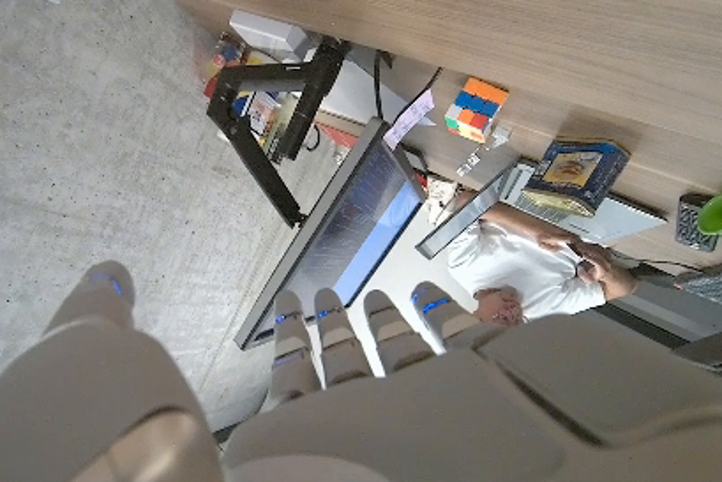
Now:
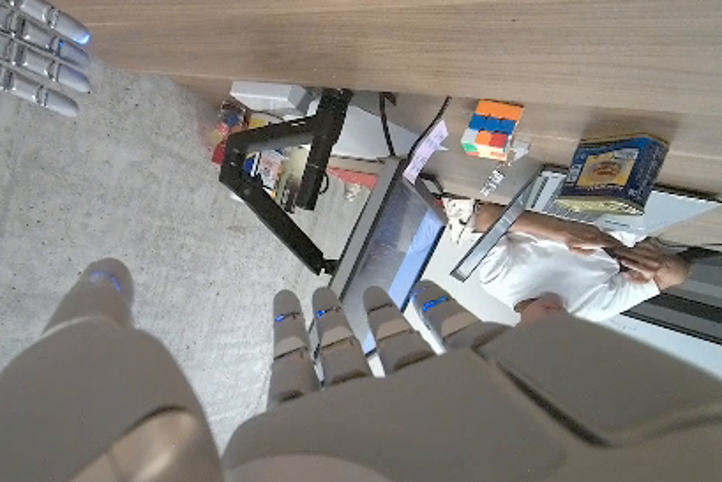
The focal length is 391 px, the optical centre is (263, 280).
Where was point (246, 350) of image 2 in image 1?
[214, 293]
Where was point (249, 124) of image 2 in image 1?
[247, 61]
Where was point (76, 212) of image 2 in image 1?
[56, 120]
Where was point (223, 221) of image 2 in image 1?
[208, 160]
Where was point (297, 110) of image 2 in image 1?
[294, 54]
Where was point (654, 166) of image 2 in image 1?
[612, 173]
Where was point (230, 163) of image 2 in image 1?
[220, 97]
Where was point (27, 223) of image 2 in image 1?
[2, 121]
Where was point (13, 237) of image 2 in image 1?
out of view
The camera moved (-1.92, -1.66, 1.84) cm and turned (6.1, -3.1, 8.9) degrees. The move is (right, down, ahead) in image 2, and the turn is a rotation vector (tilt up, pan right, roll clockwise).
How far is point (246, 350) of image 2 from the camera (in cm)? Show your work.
In image 1: (214, 293)
Lens distortion: small
Without the rotation = (214, 293) rotated by (-6.1, 3.1, -8.9) degrees = (241, 341)
Disparity in y = 341 - 350 = -9 px, too small to triangulate
Depth ≈ 161.0 cm
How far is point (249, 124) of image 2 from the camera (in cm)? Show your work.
In image 1: (247, 61)
Lens distortion: small, but non-square pixels can throw off triangulation
Depth ≈ 102.1 cm
